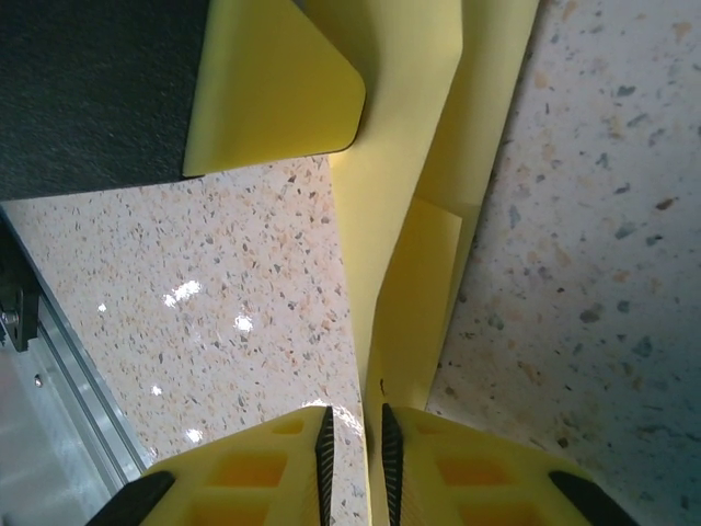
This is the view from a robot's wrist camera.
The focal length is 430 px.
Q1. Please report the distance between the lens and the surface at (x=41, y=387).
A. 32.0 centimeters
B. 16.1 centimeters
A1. A.

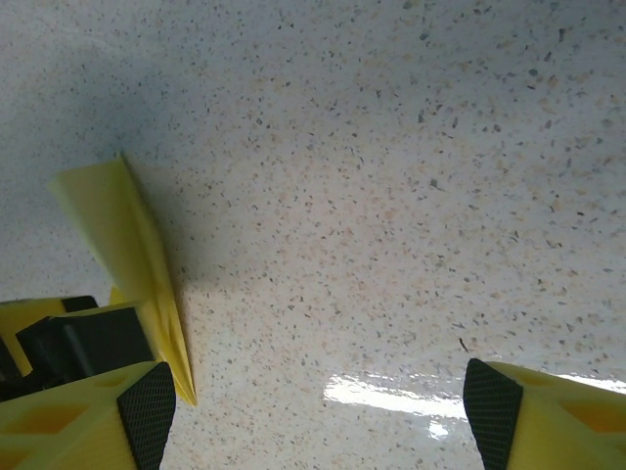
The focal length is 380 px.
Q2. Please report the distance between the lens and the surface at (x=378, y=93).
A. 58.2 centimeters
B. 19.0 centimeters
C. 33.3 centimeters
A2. B.

